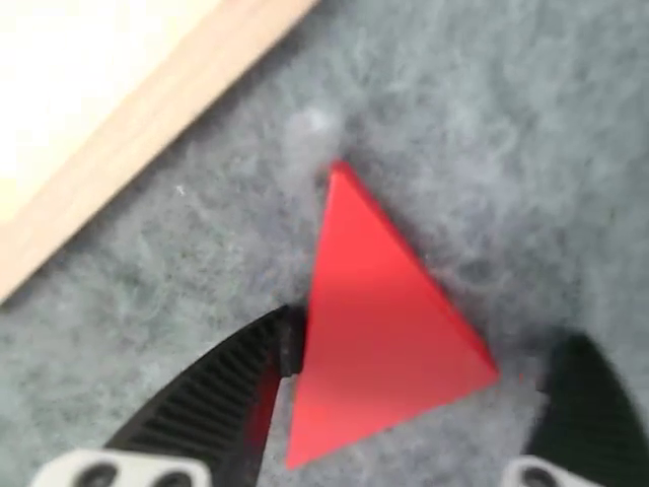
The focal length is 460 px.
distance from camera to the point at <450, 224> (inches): 4.3
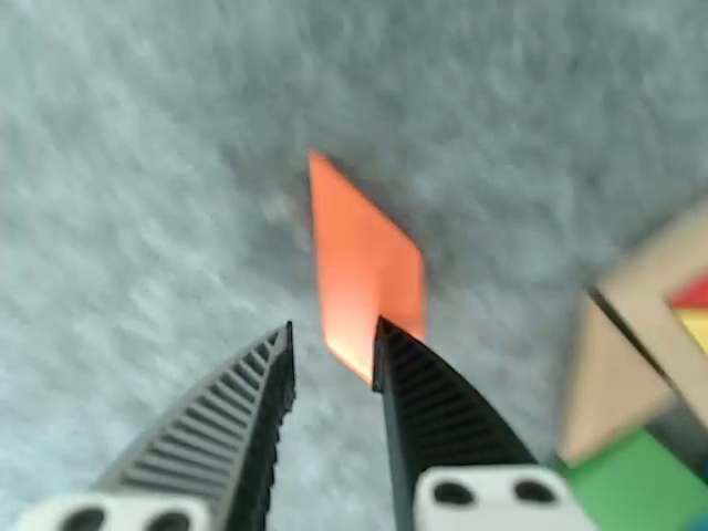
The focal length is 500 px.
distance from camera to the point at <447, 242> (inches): 4.9
